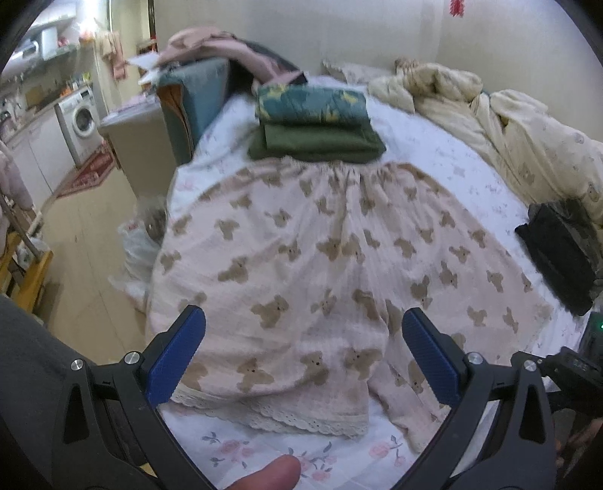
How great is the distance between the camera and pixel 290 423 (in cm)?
17.3

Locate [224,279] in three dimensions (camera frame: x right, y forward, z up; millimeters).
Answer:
(-95, 271, -43)

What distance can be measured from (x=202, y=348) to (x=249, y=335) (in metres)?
0.053

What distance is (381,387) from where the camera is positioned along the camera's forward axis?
19.6 cm

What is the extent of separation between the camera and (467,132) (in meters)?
0.658

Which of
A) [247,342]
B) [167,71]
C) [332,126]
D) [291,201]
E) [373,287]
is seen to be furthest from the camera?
[167,71]

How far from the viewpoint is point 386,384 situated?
20.0 cm

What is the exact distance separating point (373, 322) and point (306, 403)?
0.380 ft

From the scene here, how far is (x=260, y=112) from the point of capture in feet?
1.521

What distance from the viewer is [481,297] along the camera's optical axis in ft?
0.915

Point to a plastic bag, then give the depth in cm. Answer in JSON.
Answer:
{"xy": [140, 241], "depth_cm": 68.3}

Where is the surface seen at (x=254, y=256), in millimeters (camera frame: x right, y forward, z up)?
(-63, 303, -16)

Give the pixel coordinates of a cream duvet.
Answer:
(509, 121)

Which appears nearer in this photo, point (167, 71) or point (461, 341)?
point (461, 341)

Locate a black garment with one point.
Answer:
(562, 249)

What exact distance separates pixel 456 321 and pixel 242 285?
0.953ft

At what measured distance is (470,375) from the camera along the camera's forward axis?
0.169 feet

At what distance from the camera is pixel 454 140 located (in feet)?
2.195

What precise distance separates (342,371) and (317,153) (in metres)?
0.426

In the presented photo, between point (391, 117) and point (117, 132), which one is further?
point (391, 117)
